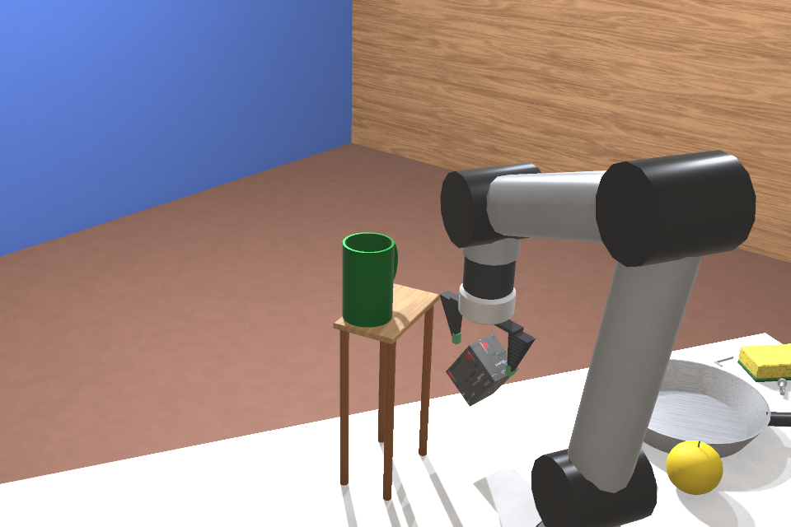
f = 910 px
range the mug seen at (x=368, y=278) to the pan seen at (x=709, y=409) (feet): 2
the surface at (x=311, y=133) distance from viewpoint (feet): 17
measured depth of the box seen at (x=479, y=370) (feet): 4
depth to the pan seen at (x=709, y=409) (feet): 5
